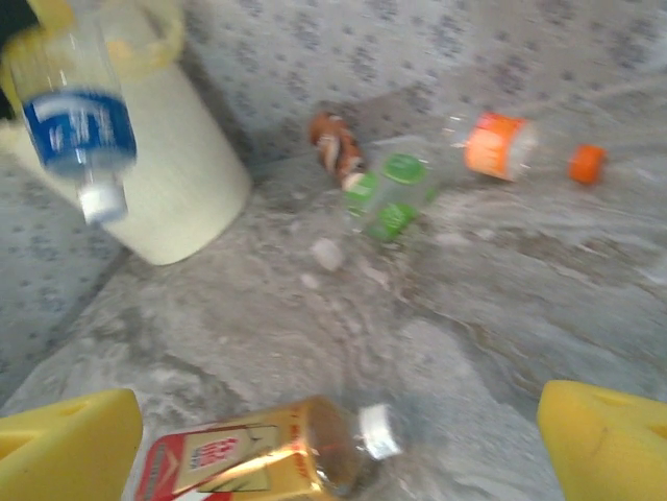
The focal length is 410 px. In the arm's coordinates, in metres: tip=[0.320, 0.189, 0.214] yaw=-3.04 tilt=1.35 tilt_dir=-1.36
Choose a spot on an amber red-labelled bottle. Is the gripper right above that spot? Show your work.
Amber red-labelled bottle: pixel (262, 459)
Going straight down, the gripper lands: below the picture
Error right in the picture ≈ -0.118 m
Error up in the picture ≈ 0.061 m
Picture right, in the arm's axes = (cos(yaw), sin(yaw)) = (cos(-3.04), sin(-3.04)) = (-0.995, -0.101)
Picture up, in the arm's axes = (-sin(yaw), cos(yaw)) = (0.101, -0.995)
Move = error right · picture right + error up · picture up = -0.118 · (-0.995, -0.101) + 0.061 · (0.101, -0.995) = (0.124, -0.049) m
Target = tip + move = (0.320, 0.189) + (0.124, -0.049) = (0.444, 0.140) m
Length of the move = √(0.124² + (-0.049)²) = 0.133 m
Lined up (within 0.02 m)? 0.133 ≥ 0.02, so no
